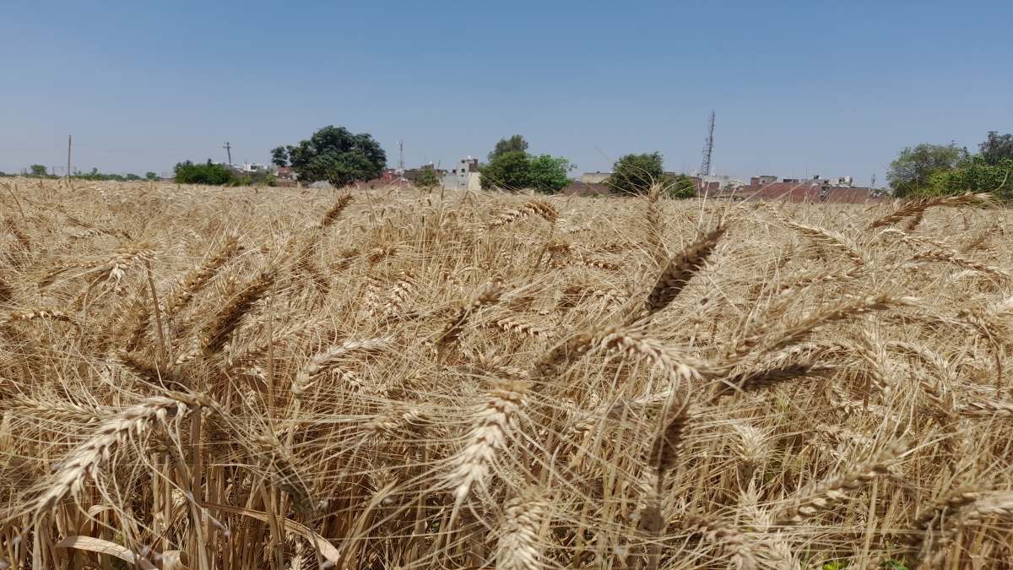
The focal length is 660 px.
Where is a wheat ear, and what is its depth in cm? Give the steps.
Pixel: (110, 442)
Endpoints: (30, 504), (203, 397)
Size in the image = sqrt((203 - 30)^2 + (504 - 397)^2) = 203 px
True size: about 10.5 cm
Depth = focal length * true size / size in the image = 660 * 10.5 / 203 = 34.1 cm
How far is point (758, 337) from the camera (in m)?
0.367
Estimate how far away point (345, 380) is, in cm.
45.6
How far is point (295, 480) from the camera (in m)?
0.394
